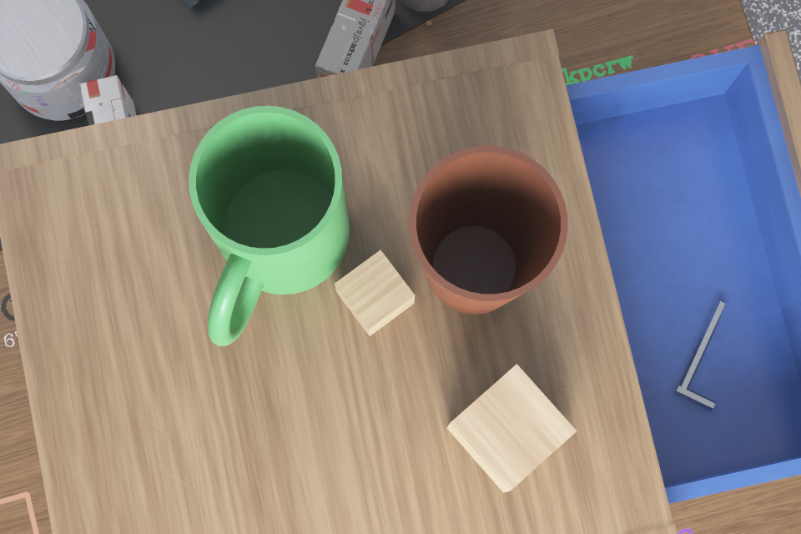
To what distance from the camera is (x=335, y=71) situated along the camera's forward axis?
1.064 m

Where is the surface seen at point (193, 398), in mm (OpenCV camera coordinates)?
(-101, 64, 718)

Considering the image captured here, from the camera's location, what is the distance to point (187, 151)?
0.739 metres

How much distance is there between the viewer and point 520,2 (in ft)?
3.769

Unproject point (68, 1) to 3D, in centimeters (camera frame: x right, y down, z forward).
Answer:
(-23.5, -18.8, 104.0)

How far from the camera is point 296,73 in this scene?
1136mm

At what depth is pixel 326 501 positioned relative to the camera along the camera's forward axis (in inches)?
27.97

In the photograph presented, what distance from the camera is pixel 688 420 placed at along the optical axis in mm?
806

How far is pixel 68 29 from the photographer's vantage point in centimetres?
103.6

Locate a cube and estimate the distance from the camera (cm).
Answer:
(511, 429), 67.6 cm

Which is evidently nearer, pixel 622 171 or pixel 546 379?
pixel 546 379

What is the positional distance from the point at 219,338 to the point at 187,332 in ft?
0.253

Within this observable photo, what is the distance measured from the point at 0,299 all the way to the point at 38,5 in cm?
22.5

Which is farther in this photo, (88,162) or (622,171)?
(622,171)

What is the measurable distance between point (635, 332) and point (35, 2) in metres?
0.502

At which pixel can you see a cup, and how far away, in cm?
(486,227), 72.8 cm

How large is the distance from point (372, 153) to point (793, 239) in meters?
0.225

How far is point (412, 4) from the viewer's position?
3.706 ft
